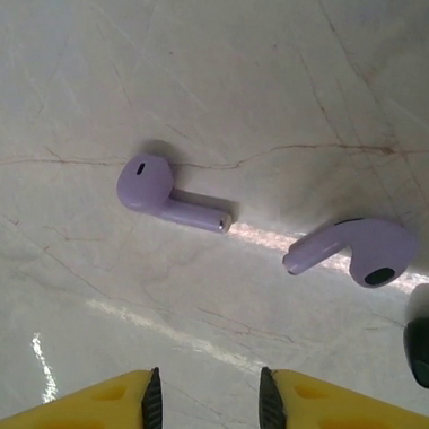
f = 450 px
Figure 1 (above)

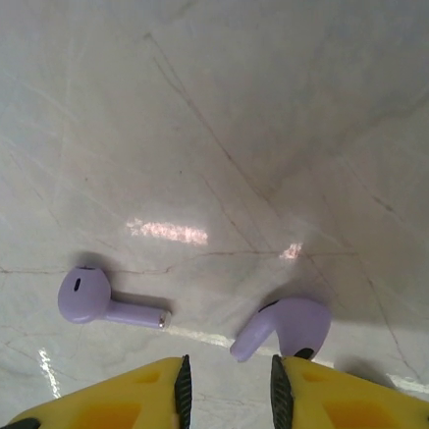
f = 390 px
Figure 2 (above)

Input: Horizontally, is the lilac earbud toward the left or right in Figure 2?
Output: Right
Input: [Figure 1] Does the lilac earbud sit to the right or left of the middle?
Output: Right
